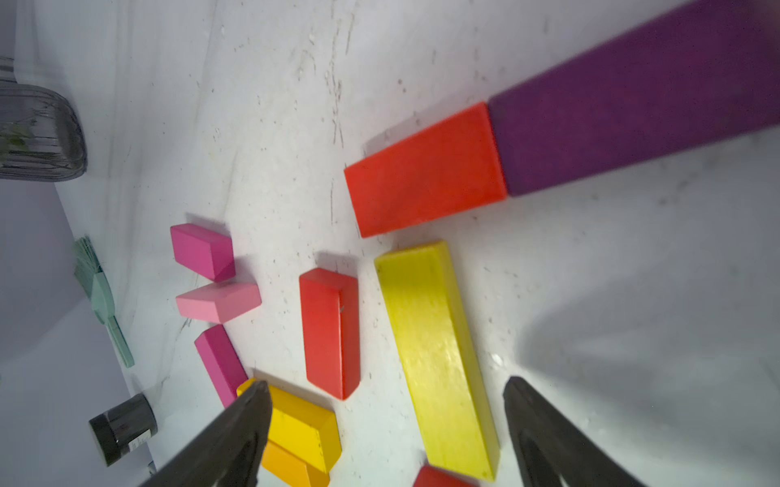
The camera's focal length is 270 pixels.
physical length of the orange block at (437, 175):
2 in
